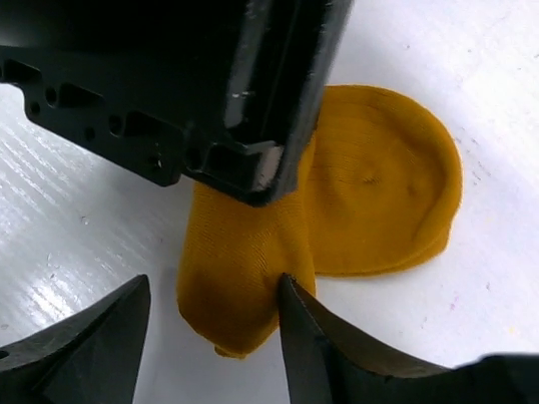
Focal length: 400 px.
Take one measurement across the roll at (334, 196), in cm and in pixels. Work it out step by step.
Actual size ≈ 13.0 cm
Opposite edges: (176, 279), (451, 136)
Size in the image = √((451 − 176)² + (279 − 136)²) = 310 px
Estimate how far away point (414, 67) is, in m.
0.187
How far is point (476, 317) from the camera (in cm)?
18.3
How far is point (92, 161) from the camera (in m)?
0.168
